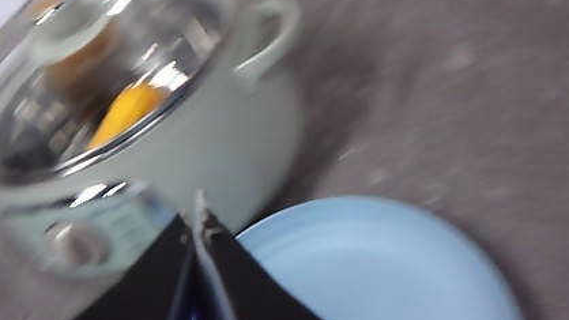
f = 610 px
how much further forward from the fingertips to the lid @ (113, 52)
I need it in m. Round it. 0.41 metres
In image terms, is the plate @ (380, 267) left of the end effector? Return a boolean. False
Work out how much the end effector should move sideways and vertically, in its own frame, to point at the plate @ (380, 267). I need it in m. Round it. 0.11 metres right and 0.15 metres down
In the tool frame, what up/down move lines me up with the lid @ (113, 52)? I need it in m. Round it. 0.08 metres down
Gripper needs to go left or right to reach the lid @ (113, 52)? Left
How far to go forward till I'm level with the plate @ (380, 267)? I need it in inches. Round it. 8 inches
